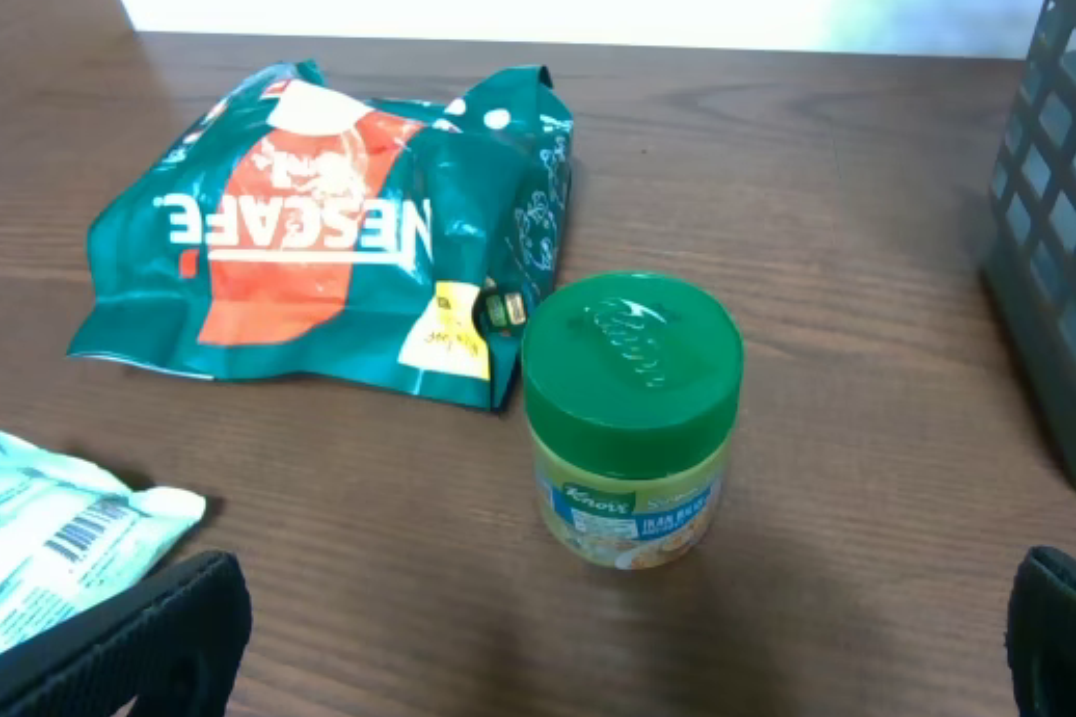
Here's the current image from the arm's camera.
Query: Which object, the green Nescafe bag at [327, 227] or the green-lidded jar, has the smaller real-world dimensions?
Result: the green-lidded jar
Query: Using the green Nescafe bag at [327, 227] as the anchor, say whether the green-lidded jar is right or left of it in the image.
Result: right
Query: Looking at this image, is the small pale packet placed to the right or the left of the green Nescafe bag at [327, 227]?
Result: left
Query: To put the small pale packet at the green Nescafe bag at [327, 227], which way in the frame must it move? Answer with up or down.
Result: up
Query: compared to the green-lidded jar, is the green Nescafe bag at [327, 227] farther from or closer to the camera?
Result: farther
Query: To land on the small pale packet, should the green-lidded jar move up or down on screen?
Result: down
